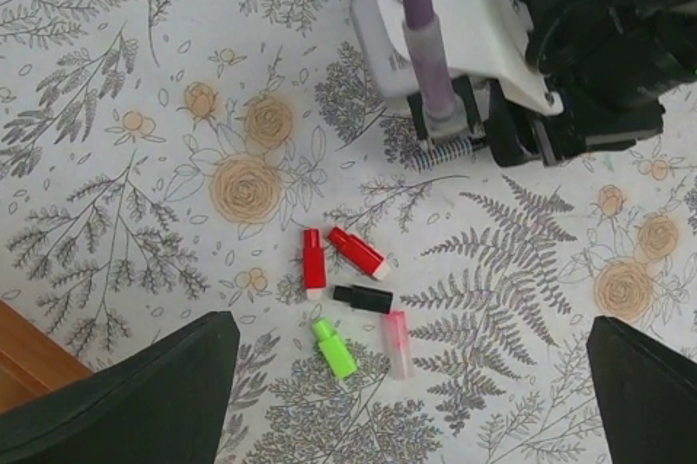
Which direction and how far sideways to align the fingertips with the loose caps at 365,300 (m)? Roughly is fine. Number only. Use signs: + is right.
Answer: -0.03
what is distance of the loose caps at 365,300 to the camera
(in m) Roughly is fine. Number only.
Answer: 0.36
